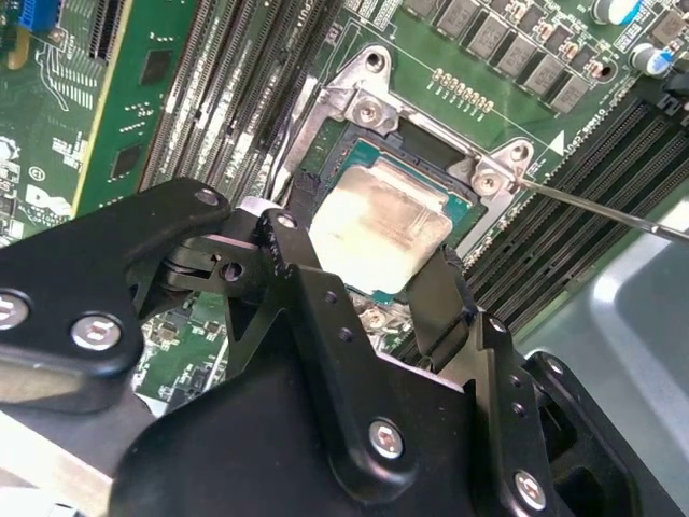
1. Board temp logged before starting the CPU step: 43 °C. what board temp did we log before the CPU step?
It was logged at 43 °C.
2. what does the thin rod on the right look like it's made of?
It looks like metal.
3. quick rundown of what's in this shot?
A black gripper is reaching over a green circuit board toward a processor in its metal-framed socket, with long memory slots on both sides.
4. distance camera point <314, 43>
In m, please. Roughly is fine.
0.12m
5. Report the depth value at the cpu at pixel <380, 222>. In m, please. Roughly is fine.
0.14m
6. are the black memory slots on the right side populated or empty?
They look empty.
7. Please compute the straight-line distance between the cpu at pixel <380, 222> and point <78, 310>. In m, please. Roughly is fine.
0.10m
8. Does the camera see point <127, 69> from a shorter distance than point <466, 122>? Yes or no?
yes
